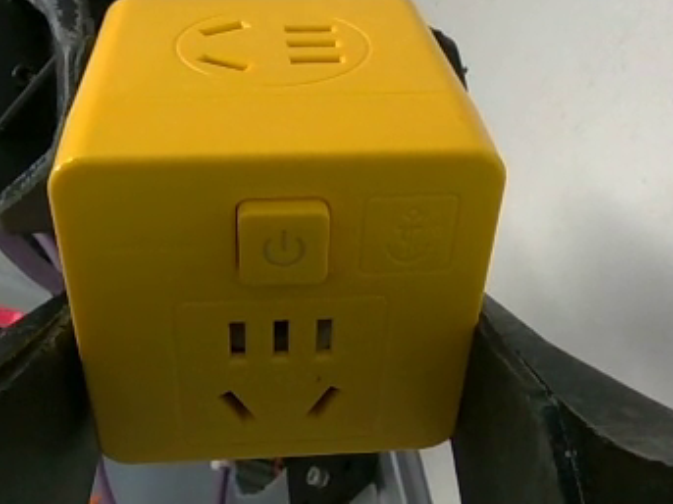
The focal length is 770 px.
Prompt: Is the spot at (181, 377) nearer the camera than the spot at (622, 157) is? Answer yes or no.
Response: yes

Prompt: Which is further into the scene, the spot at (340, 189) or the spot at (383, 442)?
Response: the spot at (383, 442)

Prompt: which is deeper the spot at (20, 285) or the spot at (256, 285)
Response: the spot at (20, 285)

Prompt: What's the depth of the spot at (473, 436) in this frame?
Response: 120 millimeters

